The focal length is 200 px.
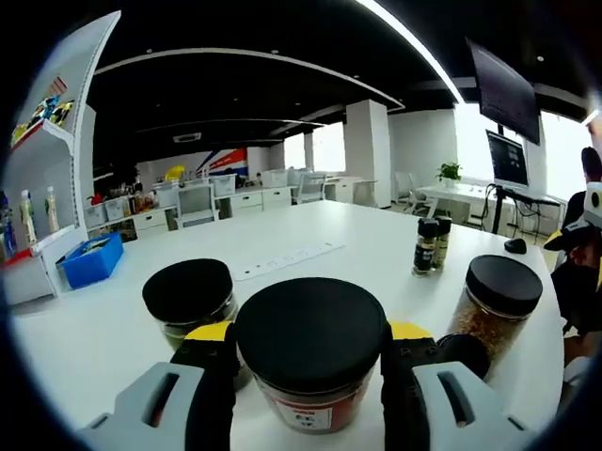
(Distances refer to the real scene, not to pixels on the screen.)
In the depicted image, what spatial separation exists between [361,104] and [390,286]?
4.535m

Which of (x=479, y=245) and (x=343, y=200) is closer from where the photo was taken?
(x=479, y=245)

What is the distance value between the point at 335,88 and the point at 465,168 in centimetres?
328.2

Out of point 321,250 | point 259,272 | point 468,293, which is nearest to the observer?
point 468,293

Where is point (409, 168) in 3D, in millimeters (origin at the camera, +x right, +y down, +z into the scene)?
(2560, -1523, 4395)

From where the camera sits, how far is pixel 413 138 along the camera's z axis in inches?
161.28

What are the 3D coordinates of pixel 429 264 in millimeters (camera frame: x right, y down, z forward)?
(228, 67, 320)

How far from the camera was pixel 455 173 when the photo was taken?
2069 mm

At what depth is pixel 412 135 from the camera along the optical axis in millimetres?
4096

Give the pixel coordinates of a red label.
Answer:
(309, 416)

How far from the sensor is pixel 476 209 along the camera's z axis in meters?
3.057

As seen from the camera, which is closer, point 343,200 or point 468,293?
point 468,293

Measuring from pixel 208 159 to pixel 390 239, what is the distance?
6858 millimetres

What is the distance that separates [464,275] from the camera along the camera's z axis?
1.000 feet

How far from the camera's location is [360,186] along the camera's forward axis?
150.42 inches

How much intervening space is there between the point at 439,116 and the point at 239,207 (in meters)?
4.692

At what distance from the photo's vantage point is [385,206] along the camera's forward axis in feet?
13.865

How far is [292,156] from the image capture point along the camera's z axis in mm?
6026
